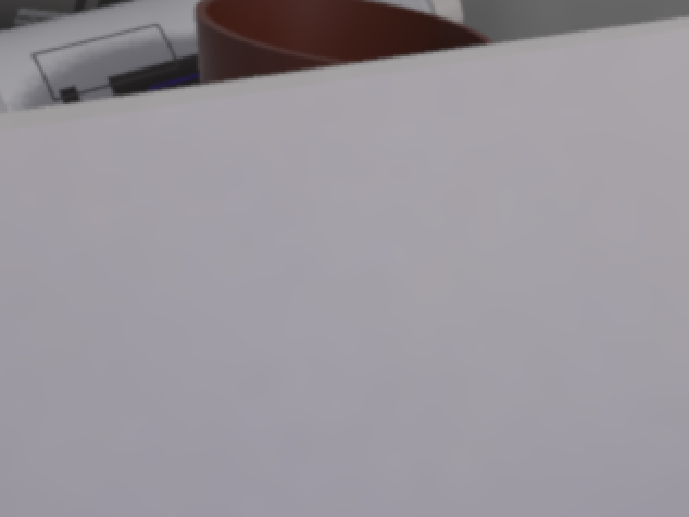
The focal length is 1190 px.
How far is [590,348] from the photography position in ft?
1.008

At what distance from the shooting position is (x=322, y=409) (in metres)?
0.269

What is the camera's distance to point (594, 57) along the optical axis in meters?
0.276

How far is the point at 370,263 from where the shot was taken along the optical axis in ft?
0.862

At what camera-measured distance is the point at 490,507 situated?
0.306 metres

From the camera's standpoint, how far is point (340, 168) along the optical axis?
0.251 metres

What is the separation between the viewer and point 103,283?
0.234m

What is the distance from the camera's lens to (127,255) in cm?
23.4
